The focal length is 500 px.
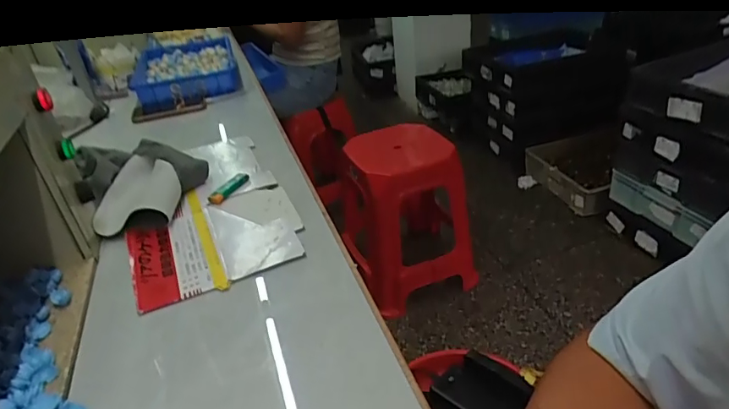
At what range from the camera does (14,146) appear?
21.99 inches

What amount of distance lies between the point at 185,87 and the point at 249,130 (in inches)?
9.68

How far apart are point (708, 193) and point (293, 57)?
4.678ft

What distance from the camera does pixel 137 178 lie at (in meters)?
0.755

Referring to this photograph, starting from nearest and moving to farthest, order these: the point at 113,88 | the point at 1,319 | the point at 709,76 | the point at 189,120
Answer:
1. the point at 1,319
2. the point at 189,120
3. the point at 113,88
4. the point at 709,76

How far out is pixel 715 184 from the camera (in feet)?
4.384

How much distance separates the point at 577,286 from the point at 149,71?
135.6 centimetres

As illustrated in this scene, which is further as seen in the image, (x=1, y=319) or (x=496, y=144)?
(x=496, y=144)

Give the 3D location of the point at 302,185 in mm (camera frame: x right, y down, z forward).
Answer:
(-92, -28, 734)

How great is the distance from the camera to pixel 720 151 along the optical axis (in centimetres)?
128.7

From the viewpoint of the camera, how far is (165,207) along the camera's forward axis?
688 millimetres

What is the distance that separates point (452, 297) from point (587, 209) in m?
0.637

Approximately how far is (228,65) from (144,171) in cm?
49.7

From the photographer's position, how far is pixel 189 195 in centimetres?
74.7

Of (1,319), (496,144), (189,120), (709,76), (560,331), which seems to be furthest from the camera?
(496,144)

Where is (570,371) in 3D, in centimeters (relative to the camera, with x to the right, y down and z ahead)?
(16.8, 13.6, 40.5)

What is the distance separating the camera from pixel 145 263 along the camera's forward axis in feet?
2.087

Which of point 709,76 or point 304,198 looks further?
point 709,76

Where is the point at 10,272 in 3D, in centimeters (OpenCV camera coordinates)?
(-43.6, 8.4, 61.1)

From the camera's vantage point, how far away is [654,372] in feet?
1.161

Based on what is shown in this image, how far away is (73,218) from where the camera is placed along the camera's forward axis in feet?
2.032

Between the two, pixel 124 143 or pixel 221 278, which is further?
pixel 124 143

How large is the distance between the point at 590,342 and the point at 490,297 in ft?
3.720
